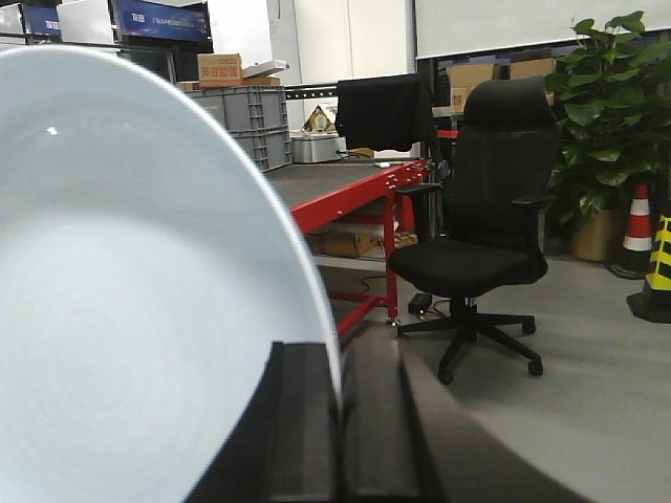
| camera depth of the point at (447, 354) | 2.08 meters |
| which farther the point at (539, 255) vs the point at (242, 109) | the point at (242, 109) |
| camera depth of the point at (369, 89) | 2.60 meters |
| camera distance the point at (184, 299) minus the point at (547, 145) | -1.96 meters |
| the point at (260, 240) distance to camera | 0.14 meters |
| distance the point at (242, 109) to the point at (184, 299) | 2.37 meters |
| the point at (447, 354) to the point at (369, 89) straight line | 1.34 meters |
